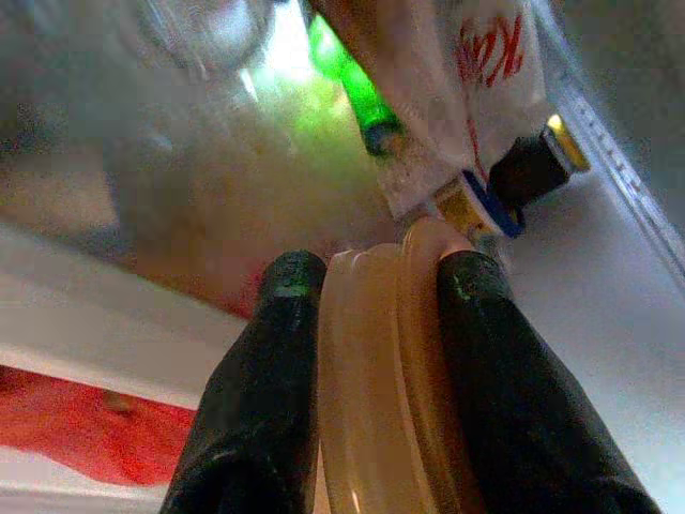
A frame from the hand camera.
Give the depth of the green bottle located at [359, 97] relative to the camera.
0.332 m
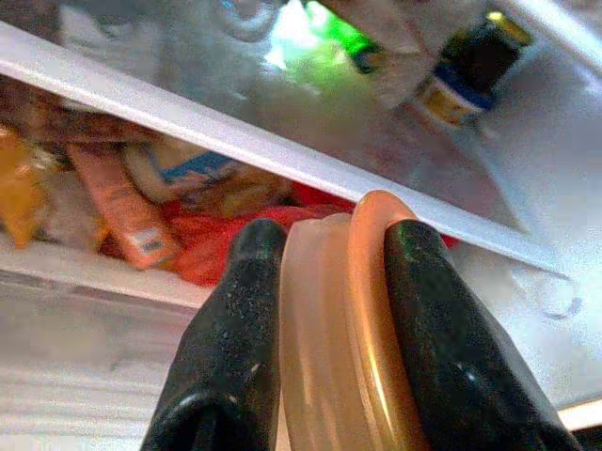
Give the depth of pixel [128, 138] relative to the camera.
0.376 m
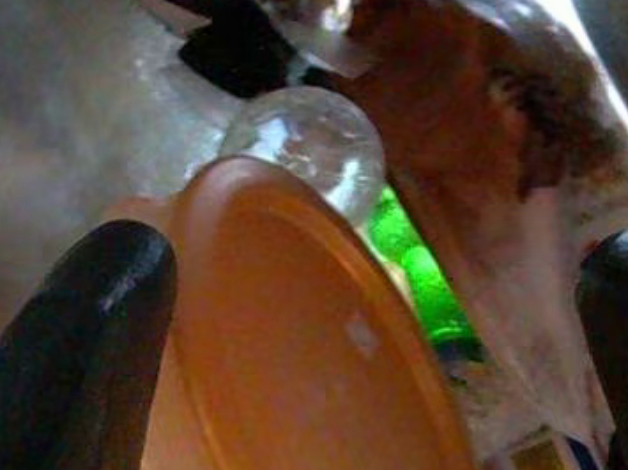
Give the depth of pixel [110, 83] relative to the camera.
0.247 m
